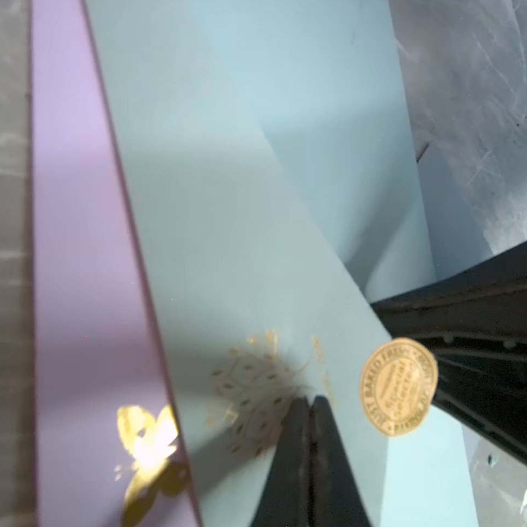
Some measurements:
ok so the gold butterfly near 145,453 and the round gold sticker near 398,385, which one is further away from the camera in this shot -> round gold sticker
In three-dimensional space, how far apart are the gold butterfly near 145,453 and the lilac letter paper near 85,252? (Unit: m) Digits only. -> 0.045
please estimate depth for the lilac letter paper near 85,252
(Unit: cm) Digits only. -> 8.0
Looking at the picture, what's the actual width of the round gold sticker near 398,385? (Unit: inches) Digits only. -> 0.9
